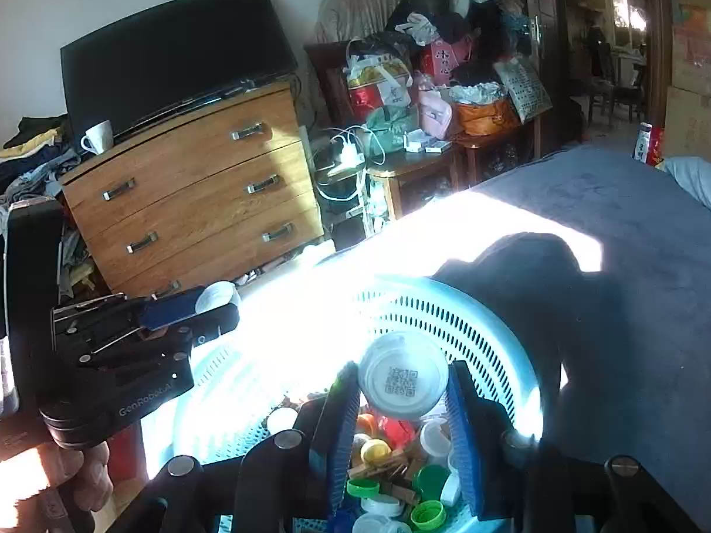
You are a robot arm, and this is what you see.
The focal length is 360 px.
What depth direction, closer to the camera or farther from it, takes the white QR-printed cap located at (403, 369) to the green cap located at (361, 488)?
Farther
Does the width of the white QR-printed cap located at (403, 369) fall short of 7 cm? True or false?
True
If the robot picked up the white QR-printed cap located at (403, 369) and carried it over to the green cap located at (361, 488), would it move up or down in the image?
Down
